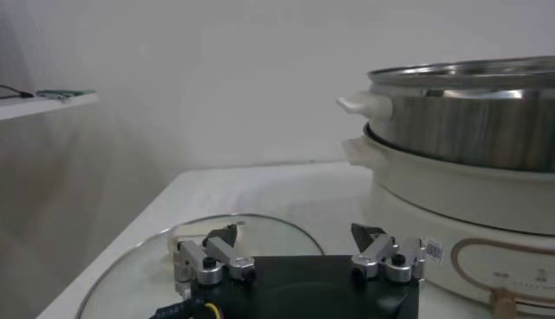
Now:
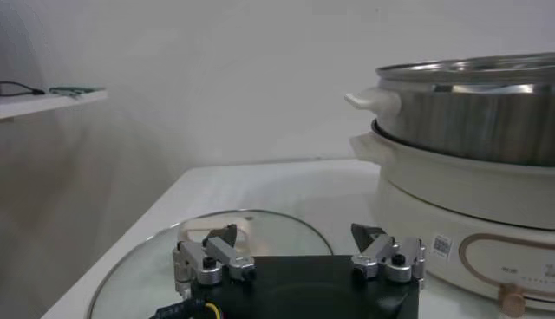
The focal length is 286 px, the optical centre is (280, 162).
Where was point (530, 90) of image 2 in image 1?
[519, 95]
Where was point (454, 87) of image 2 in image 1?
[445, 92]
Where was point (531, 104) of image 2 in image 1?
[520, 110]
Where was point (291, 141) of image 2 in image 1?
[285, 144]
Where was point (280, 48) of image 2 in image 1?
[273, 51]
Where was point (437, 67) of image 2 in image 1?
[428, 70]
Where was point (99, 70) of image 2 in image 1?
[89, 72]
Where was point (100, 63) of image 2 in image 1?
[90, 65]
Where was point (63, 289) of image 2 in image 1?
[52, 295]
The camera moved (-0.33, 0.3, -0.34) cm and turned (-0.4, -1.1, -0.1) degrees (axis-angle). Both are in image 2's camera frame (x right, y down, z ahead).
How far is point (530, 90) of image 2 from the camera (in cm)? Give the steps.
Same point in image 1: (519, 95)
Lens distortion: small
Corrected for the turn = (519, 95) rotated by (0.4, 1.1, 0.1) degrees = (529, 92)
Disparity in y = 92 - 90 = 2 px, too small to triangulate
Estimated depth: about 20.4 cm
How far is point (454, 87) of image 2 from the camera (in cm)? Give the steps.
Same point in image 1: (445, 92)
Lens distortion: small
Corrected for the turn = (445, 92) rotated by (0.4, 1.1, 0.1) degrees = (453, 89)
Disparity in y = 89 - 87 = 2 px, too small to triangulate
Estimated depth: about 23.5 cm
